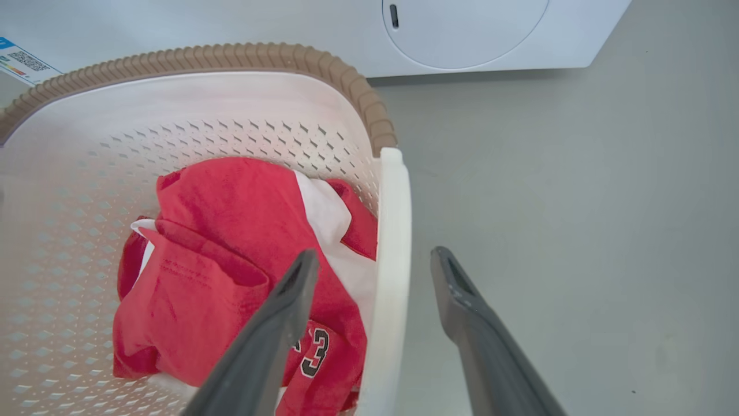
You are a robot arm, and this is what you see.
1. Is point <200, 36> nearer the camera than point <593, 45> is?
no
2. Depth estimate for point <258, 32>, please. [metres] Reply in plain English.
The depth is 0.225 meters.
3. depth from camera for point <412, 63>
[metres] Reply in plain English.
Looks like 0.244 meters.
